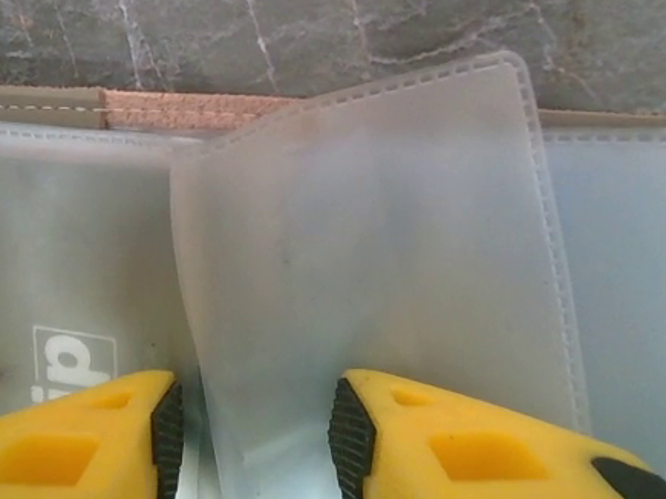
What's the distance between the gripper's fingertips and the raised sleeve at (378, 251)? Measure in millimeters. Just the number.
30
